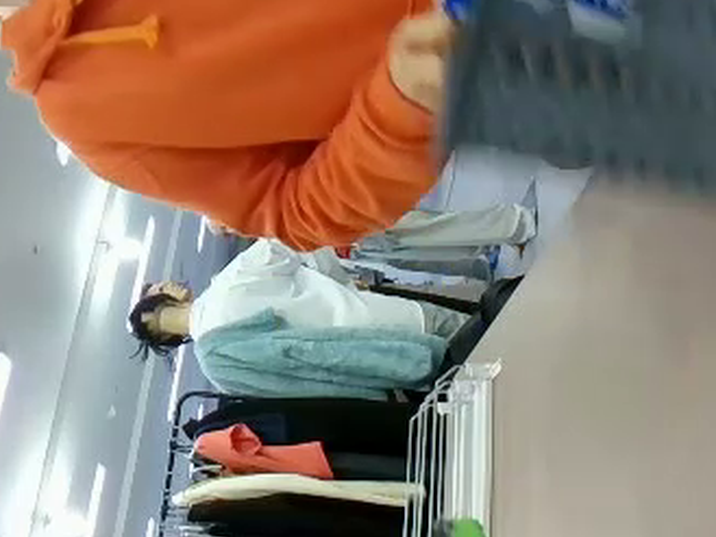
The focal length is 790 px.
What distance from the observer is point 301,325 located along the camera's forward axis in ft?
6.607

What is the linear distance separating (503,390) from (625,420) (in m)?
0.475

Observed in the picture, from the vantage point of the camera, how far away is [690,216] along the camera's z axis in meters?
0.598

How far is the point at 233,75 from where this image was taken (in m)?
0.661

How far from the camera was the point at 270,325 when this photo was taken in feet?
6.585

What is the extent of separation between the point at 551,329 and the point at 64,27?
2.108 feet

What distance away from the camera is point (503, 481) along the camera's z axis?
1.020 m

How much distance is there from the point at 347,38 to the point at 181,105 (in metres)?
0.157

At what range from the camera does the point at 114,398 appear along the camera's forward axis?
3.839 metres

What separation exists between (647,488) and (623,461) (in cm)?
6.3

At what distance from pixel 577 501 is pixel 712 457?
0.261 metres

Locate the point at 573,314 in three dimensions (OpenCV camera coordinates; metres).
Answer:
(0.241, 0.050, 0.857)

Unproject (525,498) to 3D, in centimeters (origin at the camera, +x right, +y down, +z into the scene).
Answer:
(20.7, 27.5, 91.1)

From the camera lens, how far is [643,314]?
670 millimetres

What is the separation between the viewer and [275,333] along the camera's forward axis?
1997 mm

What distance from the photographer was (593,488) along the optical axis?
2.300ft

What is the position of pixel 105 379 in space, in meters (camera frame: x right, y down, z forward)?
(-1.286, 0.573, 3.867)
